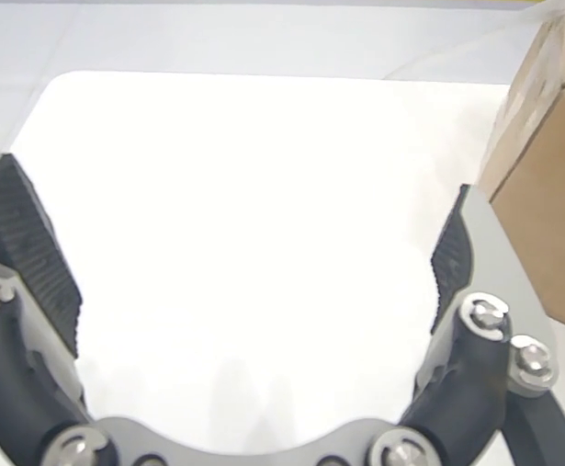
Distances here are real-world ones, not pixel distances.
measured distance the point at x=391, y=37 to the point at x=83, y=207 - 190.4 centimetres
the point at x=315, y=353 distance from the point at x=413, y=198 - 16.5 centimetres
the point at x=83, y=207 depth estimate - 34.6 centimetres
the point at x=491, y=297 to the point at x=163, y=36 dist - 195.1 centimetres
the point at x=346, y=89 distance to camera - 47.0 centimetres
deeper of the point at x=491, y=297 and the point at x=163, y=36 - the point at x=163, y=36
